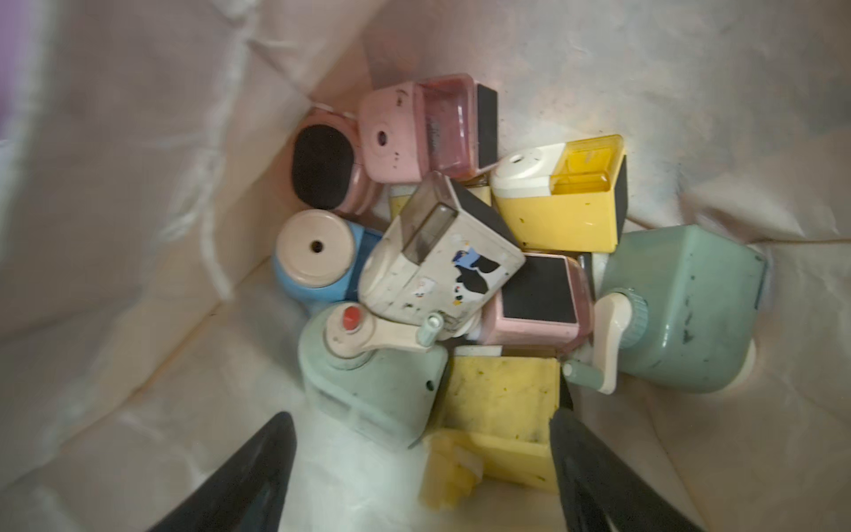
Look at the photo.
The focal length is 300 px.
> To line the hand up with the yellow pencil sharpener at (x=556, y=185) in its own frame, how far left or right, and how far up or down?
Right: 85 mm, up: 44 mm
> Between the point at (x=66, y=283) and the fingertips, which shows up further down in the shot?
The fingertips
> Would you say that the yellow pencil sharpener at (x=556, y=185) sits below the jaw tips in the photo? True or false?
False
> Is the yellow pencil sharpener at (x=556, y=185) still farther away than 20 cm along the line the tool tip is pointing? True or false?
False
